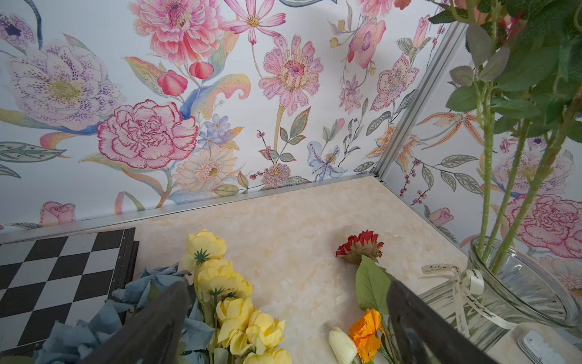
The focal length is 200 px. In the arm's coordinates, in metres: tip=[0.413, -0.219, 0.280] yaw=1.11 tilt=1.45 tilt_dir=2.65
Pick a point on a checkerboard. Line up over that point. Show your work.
Checkerboard: at (61, 276)
Where the gripper would land: below the image
Gap right in the image ≈ -0.266 m
Gap up in the image ≈ 0.111 m
Image right, in the arm's axes = (cos(yaw), sin(yaw)) = (cos(1.11), sin(1.11)) = (0.445, 0.896)
Image up, in the arm's axes = (-sin(yaw), cos(yaw)) = (-0.896, 0.445)
Move = gap right × image right + gap up × image up = -0.266 × (0.445, 0.896) + 0.111 × (-0.896, 0.445) = (-0.218, -0.189) m
New position = tip + move = (0.413, -0.219) + (-0.218, -0.189) = (0.195, -0.408) m
Distance to move = √((-0.218)² + (-0.189)²) = 0.289 m
Lined up to begin with (within 0.02 m)? 0.289 ≥ 0.02, so no
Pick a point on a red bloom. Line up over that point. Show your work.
Red bloom: at (362, 244)
Where the gripper would land: below the image
Gap right in the image ≈ 0.197 m
Gap up in the image ≈ 0.219 m
Image right, in the arm's axes = (cos(yaw), sin(yaw)) = (cos(1.11), sin(1.11)) = (0.445, 0.896)
Image up, in the arm's axes = (-sin(yaw), cos(yaw)) = (-0.896, 0.445)
Move = gap right × image right + gap up × image up = 0.197 × (0.445, 0.896) + 0.219 × (-0.896, 0.445) = (-0.109, 0.274) m
New position = tip + move = (0.413, -0.219) + (-0.109, 0.274) = (0.304, 0.055) m
Distance to move = √((-0.109)² + 0.274²) = 0.295 m
Lined up to begin with (within 0.02 m)? 0.295 ≥ 0.02, so no
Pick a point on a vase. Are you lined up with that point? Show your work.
Vase: at (508, 292)
Where the gripper would land: below the image
Gap right in the image ≈ 0.231 m
Gap up in the image ≈ 0.056 m
Image right, in the arm's axes = (cos(yaw), sin(yaw)) = (cos(1.11), sin(1.11)) = (0.445, 0.896)
Image up, in the arm's axes = (-sin(yaw), cos(yaw)) = (-0.896, 0.445)
Move = gap right × image right + gap up × image up = 0.231 × (0.445, 0.896) + 0.056 × (-0.896, 0.445) = (0.053, 0.232) m
New position = tip + move = (0.413, -0.219) + (0.053, 0.232) = (0.466, 0.013) m
Distance to move = √(0.053² + 0.232²) = 0.238 m
Lined up (within 0.02 m)? 0.238 ≥ 0.02, so no
